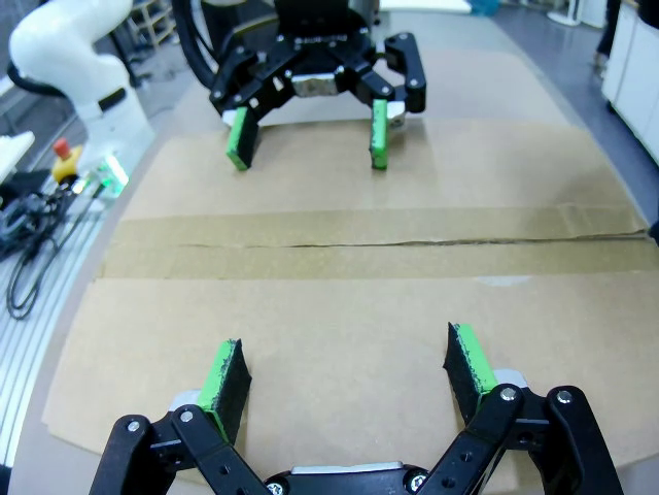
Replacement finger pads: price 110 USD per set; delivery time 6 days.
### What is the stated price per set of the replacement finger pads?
110 USD

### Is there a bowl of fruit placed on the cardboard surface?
No, there is not.

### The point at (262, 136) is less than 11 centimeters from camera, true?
no

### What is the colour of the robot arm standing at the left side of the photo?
White

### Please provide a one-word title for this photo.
Robotics

